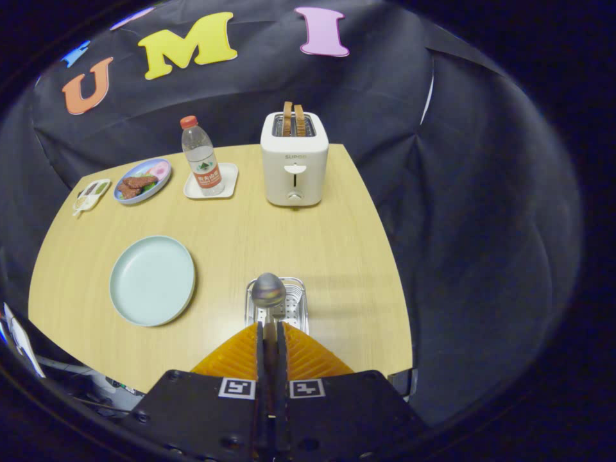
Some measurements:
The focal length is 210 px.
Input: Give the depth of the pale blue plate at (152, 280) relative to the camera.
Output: 0.301 m
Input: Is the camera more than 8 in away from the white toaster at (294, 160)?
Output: yes
